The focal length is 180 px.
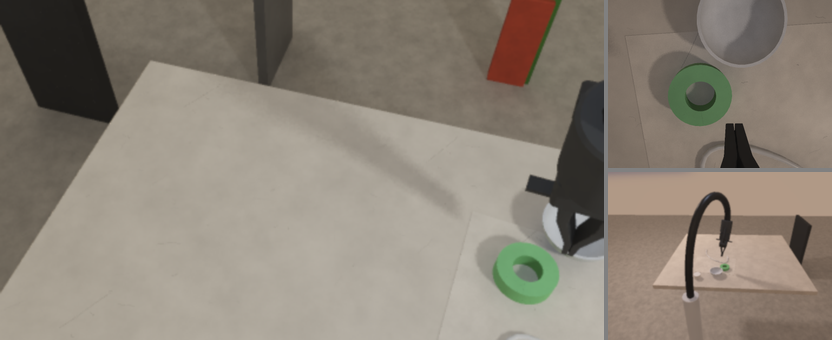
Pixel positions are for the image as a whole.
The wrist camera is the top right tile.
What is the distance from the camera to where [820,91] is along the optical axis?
8.82 inches

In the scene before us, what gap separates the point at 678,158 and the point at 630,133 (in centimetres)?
6.4

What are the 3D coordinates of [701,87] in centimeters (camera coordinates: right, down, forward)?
(-2.0, 0.4, 20.6)

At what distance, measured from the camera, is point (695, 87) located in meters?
0.20

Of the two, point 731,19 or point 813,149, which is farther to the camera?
point 813,149

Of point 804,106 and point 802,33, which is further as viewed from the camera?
point 804,106

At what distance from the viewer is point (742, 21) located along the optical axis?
0.19m

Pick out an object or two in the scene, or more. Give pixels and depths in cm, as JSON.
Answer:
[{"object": "bowl", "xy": [741, 25], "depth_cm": 19.2}]

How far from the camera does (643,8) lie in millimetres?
182

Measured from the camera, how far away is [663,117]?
0.683ft

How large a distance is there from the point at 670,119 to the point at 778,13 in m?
0.16

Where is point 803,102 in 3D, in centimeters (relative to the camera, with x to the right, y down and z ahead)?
(10.4, 2.3, 22.5)

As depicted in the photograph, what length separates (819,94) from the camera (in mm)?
225

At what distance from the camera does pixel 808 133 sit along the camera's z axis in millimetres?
235

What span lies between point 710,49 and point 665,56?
5.4 cm

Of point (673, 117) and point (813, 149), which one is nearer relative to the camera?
point (673, 117)

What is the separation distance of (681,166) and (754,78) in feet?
0.46

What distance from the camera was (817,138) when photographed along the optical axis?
239 mm
